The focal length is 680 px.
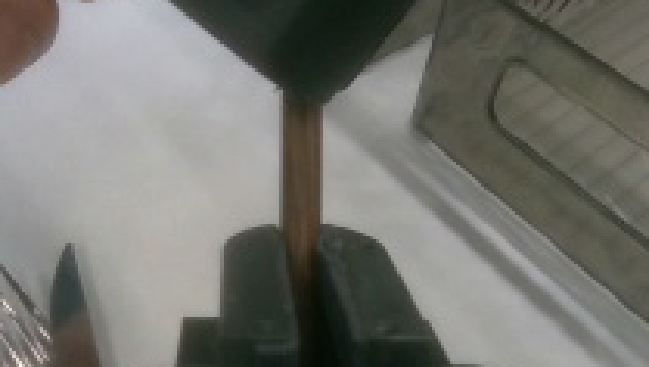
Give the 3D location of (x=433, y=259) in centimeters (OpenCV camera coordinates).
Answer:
(3.9, 2.8, 25.2)

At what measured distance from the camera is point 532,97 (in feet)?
1.003

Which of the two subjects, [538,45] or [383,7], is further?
[538,45]

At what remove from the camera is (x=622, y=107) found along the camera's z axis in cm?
20.7

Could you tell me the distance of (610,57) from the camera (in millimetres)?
328

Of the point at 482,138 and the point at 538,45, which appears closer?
the point at 538,45

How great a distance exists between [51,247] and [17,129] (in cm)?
6.4

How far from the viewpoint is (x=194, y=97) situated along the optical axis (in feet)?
0.960

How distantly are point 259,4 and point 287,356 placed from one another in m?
0.045

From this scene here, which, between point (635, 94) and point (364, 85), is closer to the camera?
point (635, 94)

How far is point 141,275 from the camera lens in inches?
9.25

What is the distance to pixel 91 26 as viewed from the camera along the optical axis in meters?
0.316

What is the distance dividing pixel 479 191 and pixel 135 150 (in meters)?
0.138

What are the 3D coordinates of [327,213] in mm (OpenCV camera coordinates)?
(0, 12, 261)

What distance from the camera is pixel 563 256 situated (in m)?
0.259

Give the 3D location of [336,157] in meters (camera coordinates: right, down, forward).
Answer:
(0.004, -0.010, 0.279)

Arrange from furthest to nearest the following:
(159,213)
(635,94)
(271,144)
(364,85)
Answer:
(364,85) > (271,144) > (159,213) > (635,94)

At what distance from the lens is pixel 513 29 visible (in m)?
0.224

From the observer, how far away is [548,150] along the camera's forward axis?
0.938 feet

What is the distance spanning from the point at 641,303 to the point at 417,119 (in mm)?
106

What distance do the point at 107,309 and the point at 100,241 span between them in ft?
0.096

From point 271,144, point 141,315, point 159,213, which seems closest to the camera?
point 141,315

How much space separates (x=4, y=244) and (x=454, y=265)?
0.544 ft
